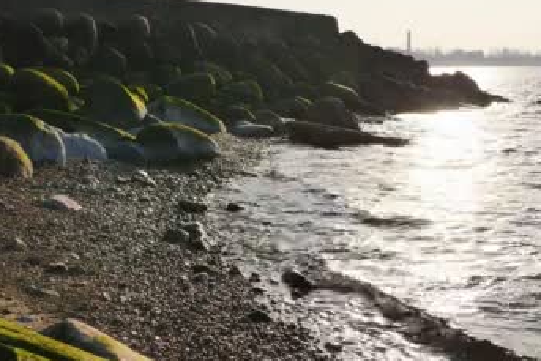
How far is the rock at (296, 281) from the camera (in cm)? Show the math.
Edges: (284, 269), (309, 292)
True size ≈ 32.5 cm
Size in pixels = √((309 - 284)² + (292 - 269)²) = 34 px
Focal length ≈ 730 px
Depth = focal length × true size / size in pixels = 730 × 32.5 / 34 = 697.8 cm
